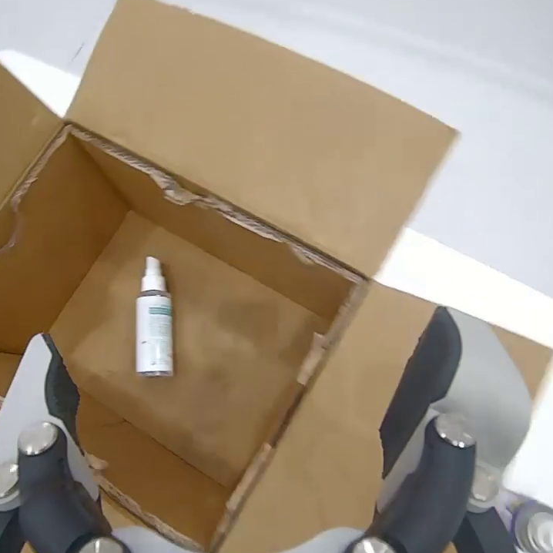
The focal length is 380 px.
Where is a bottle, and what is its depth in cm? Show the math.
Pixel: (155, 320)
Edge pixels: (154, 257), (154, 377)
Apparent size = 377 - 257 = 120 px
Actual size ~ 12.8 cm
Distance = focal length * actual size / apparent size = 380 * 12.8 / 120 = 40.5 cm
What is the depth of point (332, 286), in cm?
31.9
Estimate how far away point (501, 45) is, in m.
1.221
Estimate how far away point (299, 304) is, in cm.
42.7
